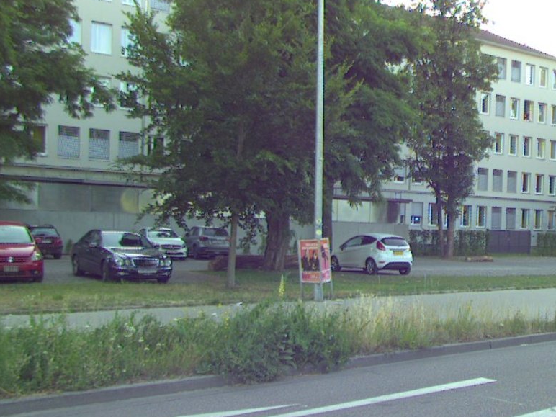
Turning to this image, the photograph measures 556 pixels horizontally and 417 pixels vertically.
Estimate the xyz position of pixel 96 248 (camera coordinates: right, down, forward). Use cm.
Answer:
(-501, 112, 2086)

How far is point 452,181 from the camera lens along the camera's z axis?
42564 mm

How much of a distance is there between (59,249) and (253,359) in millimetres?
24818

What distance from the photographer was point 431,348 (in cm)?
961

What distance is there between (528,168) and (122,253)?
168ft

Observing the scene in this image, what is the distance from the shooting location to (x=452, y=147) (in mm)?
41323

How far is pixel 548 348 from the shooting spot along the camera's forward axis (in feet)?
32.3

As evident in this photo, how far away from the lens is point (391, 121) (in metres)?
22.1

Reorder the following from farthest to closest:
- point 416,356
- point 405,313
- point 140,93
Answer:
point 140,93, point 405,313, point 416,356

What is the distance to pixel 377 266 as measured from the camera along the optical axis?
25.1 meters

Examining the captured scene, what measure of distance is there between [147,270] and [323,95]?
7.04 meters

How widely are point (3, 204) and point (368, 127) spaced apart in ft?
65.8

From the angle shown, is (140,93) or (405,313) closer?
(405,313)

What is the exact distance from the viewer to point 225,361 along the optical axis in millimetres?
8048

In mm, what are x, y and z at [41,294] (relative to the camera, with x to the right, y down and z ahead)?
(-4623, 1650, 14841)

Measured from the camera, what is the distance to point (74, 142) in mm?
45909

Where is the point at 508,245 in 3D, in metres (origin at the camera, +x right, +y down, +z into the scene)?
(16.67, 2.57, 50.13)

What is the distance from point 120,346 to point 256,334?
57.3 inches

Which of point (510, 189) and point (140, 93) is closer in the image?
point (140, 93)

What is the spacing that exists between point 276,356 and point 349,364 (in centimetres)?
104

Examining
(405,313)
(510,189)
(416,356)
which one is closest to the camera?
(416,356)

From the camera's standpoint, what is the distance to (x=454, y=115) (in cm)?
4053

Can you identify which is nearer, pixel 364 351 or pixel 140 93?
pixel 364 351
